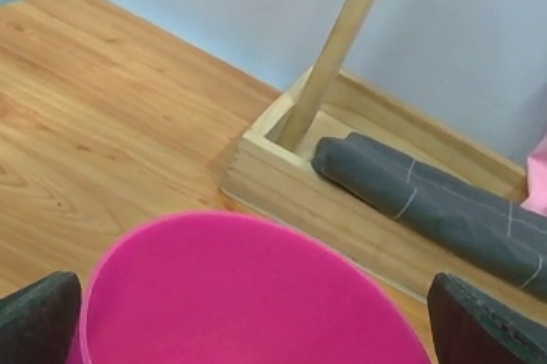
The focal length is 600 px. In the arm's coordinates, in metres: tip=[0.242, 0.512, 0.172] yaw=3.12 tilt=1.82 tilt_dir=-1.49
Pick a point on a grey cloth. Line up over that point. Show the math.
Grey cloth: pixel (511, 241)
Spot straight below the gripper: (231, 331)
Gap right in the picture ≈ 0.210 m
Gap up in the picture ≈ 0.216 m
Picture right, in the arm's axes = (cos(yaw), sin(yaw)) = (cos(3.12), sin(3.12)) = (-1.000, 0.022)
Picture up, in the arm's axes = (-sin(yaw), cos(yaw)) = (-0.022, -1.000)
Move = gap right × picture right + gap up × picture up = 0.210 × (-1.000, 0.022) + 0.216 × (-0.022, -1.000) = (-0.215, -0.211) m
Goal = tip + move = (0.242, 0.512) + (-0.215, -0.211) = (0.027, 0.301) m
Length of the move = √((-0.215)² + (-0.211)²) = 0.301 m
Lined up before moving (within 0.02 m)? 0.301 ≥ 0.02, so no
